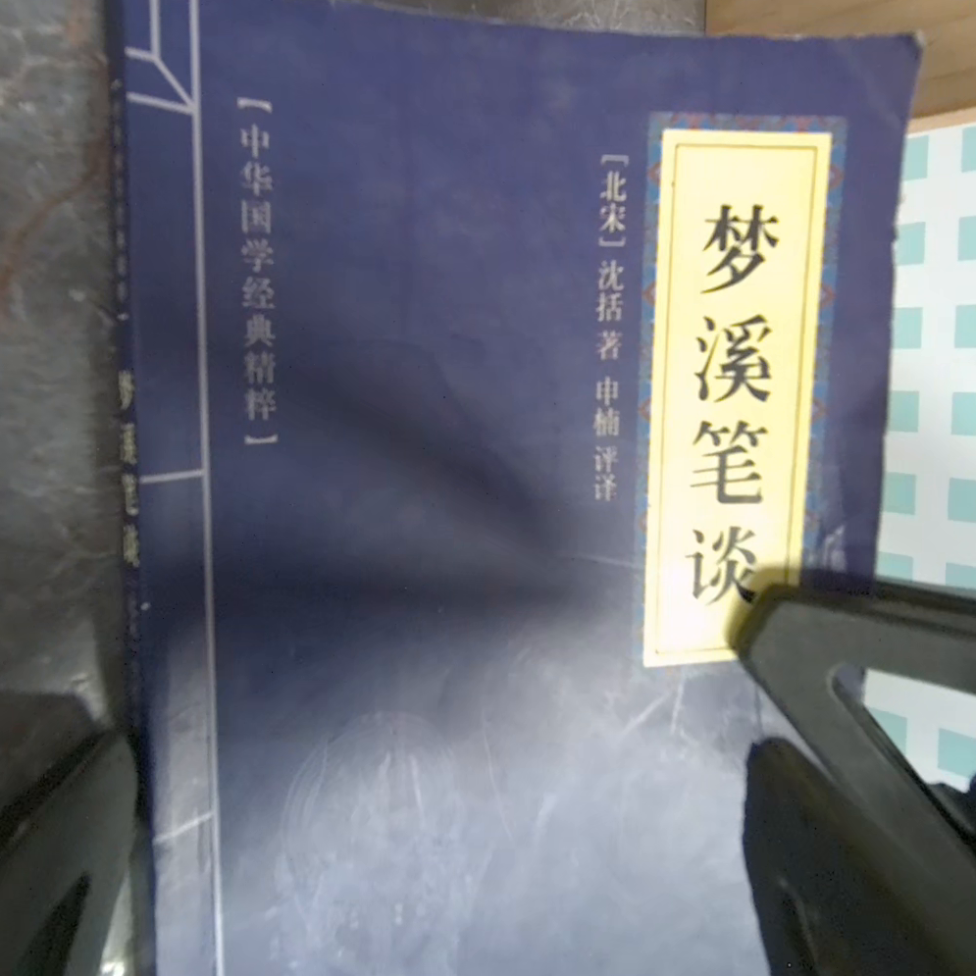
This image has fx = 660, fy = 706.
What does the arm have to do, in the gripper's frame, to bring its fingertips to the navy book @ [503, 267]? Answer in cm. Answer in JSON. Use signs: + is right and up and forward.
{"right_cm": 1, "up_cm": 6, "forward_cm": 5}
